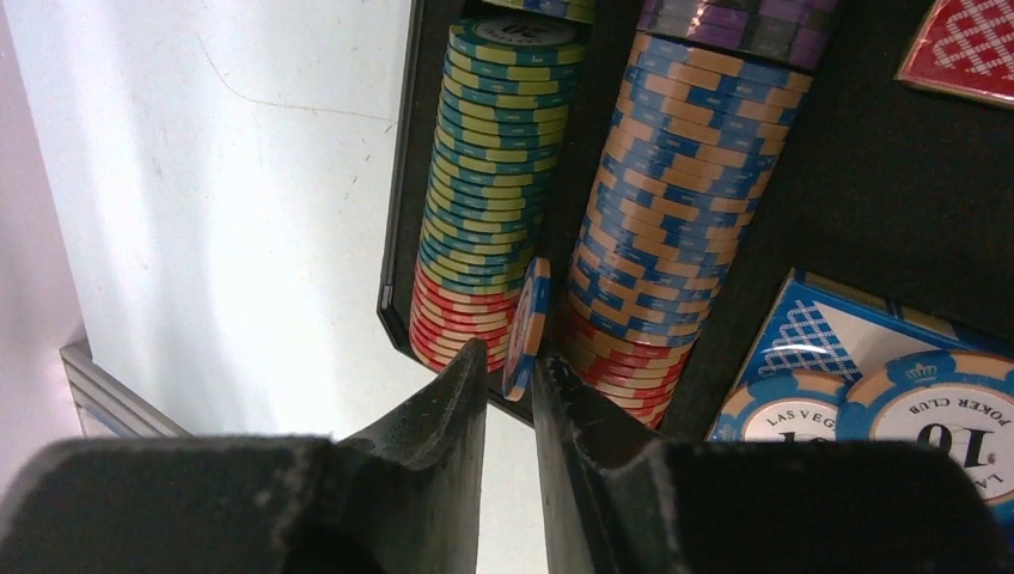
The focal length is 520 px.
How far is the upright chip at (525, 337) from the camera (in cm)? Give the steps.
Real size ≈ 4.1 cm
Endpoints: (511, 401), (543, 258)
Apparent size = √((543 − 511)² + (401 − 258)²) = 147 px
Distance from the camera = focal length × real size / apparent size = 520 × 4.1 / 147 = 14.5 cm
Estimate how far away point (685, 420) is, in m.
0.145
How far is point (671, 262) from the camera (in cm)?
11.7
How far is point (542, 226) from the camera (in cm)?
15.0
